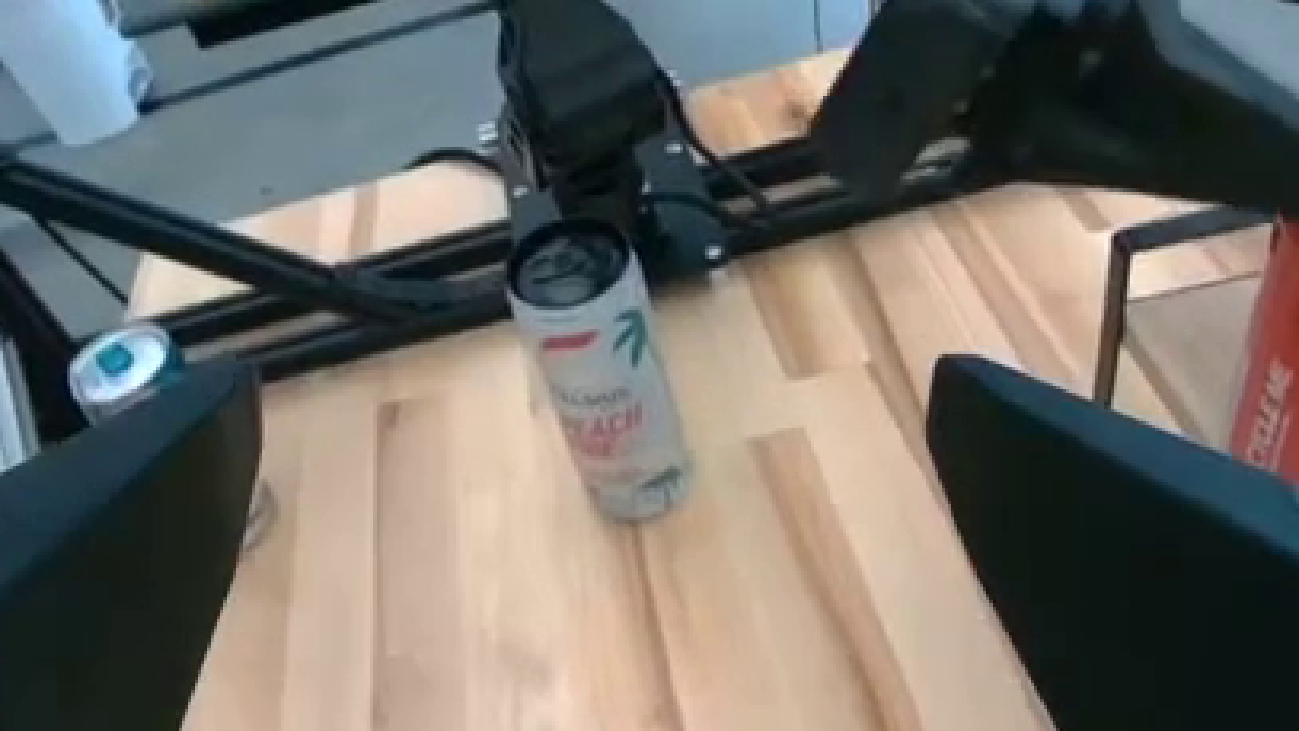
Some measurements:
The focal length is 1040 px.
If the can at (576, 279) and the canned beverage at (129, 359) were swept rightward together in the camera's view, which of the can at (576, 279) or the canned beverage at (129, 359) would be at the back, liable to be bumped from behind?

the canned beverage

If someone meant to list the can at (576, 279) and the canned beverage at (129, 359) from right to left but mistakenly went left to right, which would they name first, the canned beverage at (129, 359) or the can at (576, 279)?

the canned beverage

